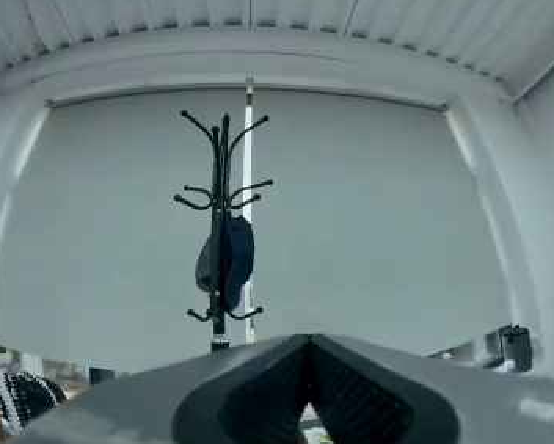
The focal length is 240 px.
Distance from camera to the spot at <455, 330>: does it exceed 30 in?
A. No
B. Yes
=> B. Yes
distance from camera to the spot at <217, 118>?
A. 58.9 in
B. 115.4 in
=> A. 58.9 in
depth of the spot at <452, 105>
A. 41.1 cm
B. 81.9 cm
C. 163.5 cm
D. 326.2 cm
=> C. 163.5 cm
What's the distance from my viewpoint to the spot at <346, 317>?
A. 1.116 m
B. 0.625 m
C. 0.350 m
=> A. 1.116 m
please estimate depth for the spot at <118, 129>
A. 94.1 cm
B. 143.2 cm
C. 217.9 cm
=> B. 143.2 cm
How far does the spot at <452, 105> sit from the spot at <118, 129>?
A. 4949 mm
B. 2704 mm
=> B. 2704 mm
